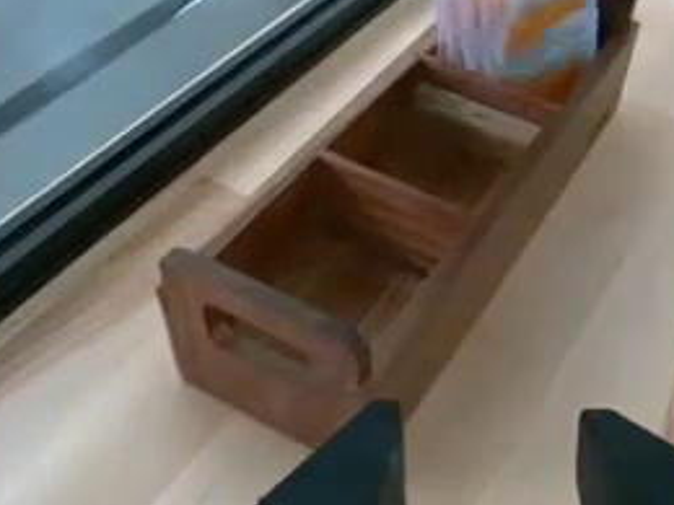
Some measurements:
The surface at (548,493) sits 26.8 centimeters from the camera.
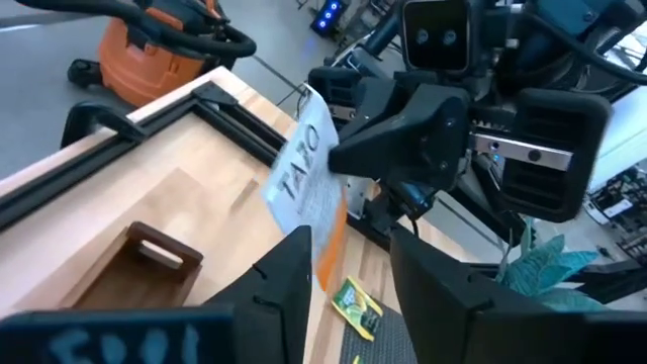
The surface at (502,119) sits 17.8 centimeters from the camera.
